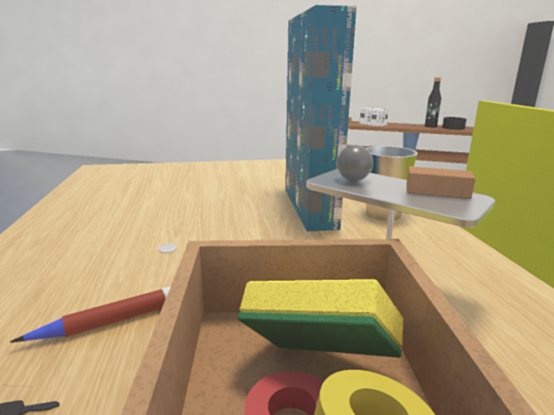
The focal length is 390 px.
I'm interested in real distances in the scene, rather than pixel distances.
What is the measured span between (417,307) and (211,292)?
186 millimetres

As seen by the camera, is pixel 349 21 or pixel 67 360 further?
pixel 349 21

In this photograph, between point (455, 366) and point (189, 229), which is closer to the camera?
point (455, 366)

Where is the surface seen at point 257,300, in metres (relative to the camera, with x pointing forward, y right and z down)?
(0.293, -0.014, 0.069)

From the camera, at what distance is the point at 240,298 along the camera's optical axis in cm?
37.9

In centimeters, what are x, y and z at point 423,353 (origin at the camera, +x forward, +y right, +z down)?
(29.2, 10.9, 10.8)

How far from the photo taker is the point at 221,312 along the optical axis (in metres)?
0.384

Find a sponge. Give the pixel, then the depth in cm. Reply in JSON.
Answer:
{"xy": [325, 316], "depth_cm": 25.9}

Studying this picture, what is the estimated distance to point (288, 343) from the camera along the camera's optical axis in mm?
320

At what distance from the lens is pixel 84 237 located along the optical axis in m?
0.550

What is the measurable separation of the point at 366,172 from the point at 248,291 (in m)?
0.196

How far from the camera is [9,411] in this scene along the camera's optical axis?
274mm

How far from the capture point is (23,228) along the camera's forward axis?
0.576m

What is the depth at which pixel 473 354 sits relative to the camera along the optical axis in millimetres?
228

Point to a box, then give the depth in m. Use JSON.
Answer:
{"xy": [440, 182], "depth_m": 0.386}

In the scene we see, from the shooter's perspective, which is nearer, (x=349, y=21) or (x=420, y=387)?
(x=420, y=387)

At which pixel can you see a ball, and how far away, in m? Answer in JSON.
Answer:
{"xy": [354, 162], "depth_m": 0.414}

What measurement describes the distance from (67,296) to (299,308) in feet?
0.904

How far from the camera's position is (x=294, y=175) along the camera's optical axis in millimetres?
652

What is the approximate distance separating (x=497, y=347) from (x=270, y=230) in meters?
0.322
